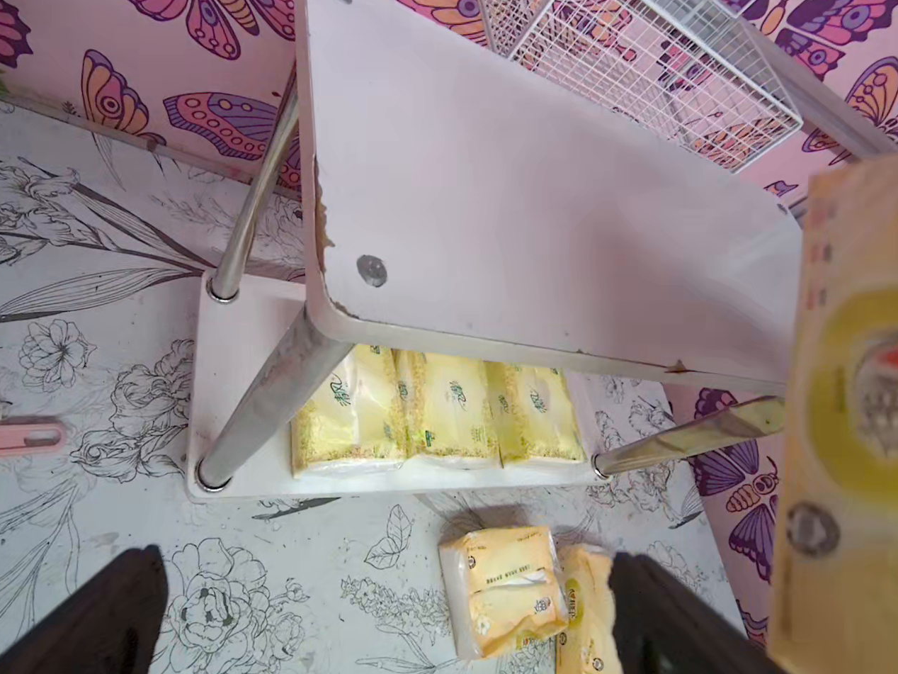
Measured left/right from the fingertips, the pink handle sits 29cm to the left.
In the pointing direction, the distance still to close between the jaws and the pink handle is 23cm.
